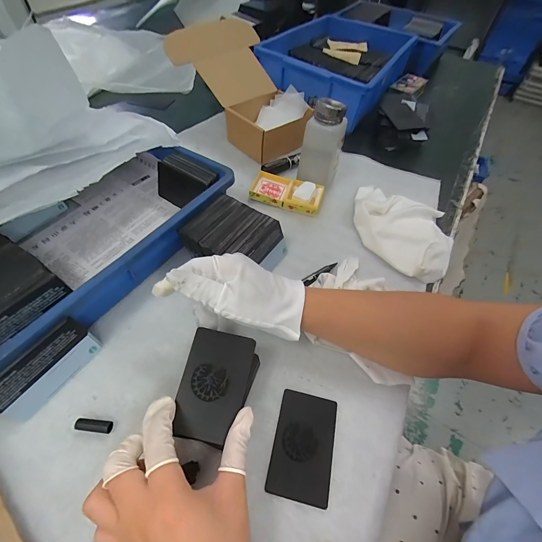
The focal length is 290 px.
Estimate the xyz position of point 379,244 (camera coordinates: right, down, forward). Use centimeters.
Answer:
(14.9, -3.6, 40.0)

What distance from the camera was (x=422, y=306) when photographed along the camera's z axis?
0.966ft

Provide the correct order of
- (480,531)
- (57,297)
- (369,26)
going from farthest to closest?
(369,26) → (57,297) → (480,531)

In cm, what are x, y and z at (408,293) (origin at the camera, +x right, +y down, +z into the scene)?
(14.6, 2.4, 31.1)

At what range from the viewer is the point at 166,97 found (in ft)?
2.059

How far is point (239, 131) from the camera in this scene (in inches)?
19.41

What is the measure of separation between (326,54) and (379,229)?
522 millimetres

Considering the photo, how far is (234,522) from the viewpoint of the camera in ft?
0.611

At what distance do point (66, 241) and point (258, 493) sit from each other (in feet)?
1.214

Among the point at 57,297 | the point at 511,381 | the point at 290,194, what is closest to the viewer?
the point at 511,381

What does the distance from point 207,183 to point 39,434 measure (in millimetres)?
314

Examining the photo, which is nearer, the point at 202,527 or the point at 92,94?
the point at 202,527

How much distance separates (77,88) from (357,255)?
39.7 cm

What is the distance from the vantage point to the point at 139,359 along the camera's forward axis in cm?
30.5

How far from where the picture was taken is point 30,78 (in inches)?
12.36

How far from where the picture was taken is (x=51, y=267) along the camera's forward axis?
1.185 ft

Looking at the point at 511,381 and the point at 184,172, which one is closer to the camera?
the point at 511,381

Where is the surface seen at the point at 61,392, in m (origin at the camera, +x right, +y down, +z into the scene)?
(-0.202, 0.117, 0.282)

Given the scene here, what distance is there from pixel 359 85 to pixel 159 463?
1.889 ft

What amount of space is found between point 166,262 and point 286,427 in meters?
0.234

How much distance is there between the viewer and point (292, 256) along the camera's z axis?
39.2 cm

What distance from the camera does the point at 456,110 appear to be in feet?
2.379

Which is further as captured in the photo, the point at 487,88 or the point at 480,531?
the point at 487,88
